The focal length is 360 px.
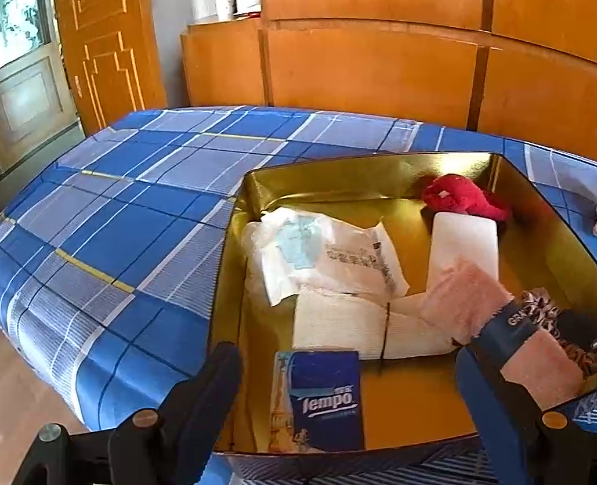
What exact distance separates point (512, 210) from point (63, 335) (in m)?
0.460

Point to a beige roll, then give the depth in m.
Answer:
(352, 327), 0.222 m

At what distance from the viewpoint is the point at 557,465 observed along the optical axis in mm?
48

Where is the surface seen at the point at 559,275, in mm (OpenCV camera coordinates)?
(222, 28, 245)

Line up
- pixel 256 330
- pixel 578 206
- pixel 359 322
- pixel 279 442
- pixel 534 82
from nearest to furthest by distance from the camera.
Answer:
pixel 279 442 → pixel 359 322 → pixel 256 330 → pixel 578 206 → pixel 534 82

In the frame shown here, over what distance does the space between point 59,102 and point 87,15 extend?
2.251 meters

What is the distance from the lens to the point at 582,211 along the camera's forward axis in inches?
12.71

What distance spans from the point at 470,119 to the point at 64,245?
62.8cm

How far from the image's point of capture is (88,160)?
573 mm

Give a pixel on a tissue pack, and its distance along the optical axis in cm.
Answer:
[323, 397], 18.6 cm

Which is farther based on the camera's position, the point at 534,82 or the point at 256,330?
the point at 534,82

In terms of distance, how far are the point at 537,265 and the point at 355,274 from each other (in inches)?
6.81

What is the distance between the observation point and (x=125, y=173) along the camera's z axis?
0.506m

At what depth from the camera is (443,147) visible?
0.451 metres

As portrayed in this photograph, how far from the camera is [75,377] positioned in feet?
0.811

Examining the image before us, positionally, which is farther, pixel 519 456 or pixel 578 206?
pixel 578 206

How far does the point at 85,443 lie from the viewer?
0.068 meters

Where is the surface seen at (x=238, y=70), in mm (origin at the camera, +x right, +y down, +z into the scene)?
(-133, -351, 668)

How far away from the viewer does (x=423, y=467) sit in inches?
6.60
